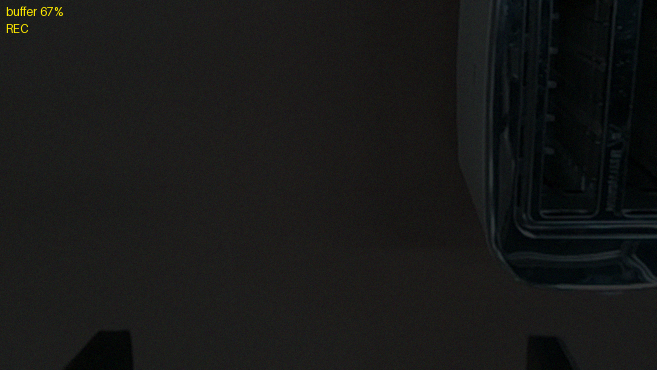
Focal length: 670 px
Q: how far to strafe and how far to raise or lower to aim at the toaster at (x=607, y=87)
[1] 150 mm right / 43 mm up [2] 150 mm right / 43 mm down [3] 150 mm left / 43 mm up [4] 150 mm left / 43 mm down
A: 1
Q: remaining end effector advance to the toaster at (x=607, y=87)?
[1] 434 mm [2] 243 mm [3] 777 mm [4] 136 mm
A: 2
